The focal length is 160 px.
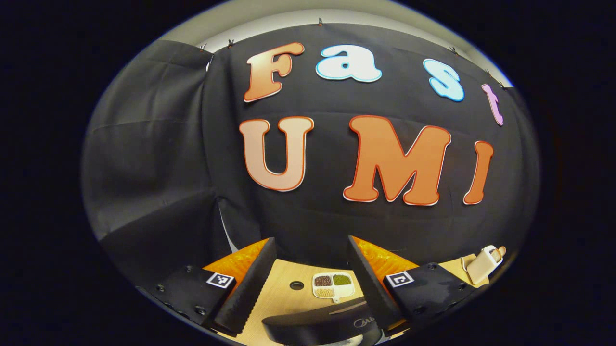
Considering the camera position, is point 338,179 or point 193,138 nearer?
point 338,179

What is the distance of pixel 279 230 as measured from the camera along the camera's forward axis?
640 mm

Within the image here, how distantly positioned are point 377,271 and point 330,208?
0.45 metres

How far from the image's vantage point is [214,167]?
2.187 ft

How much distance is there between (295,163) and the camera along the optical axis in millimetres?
525

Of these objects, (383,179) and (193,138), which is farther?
(193,138)

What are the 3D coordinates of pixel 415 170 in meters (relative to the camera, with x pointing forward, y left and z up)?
(0.399, -0.338, 0.015)

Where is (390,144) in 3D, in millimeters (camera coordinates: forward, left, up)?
(406, -246, 104)

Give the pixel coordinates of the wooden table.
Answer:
(279, 293)

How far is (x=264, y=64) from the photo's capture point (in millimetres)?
471

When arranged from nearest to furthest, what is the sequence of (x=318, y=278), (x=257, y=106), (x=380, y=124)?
(x=380, y=124)
(x=318, y=278)
(x=257, y=106)

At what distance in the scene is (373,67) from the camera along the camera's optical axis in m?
0.36

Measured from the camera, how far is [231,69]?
51.8 cm

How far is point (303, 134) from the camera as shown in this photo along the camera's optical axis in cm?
48.7

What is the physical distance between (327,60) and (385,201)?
1.956ft

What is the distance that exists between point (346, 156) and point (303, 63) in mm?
432

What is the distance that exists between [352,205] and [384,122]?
0.32 meters

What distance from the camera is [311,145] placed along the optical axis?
490 mm
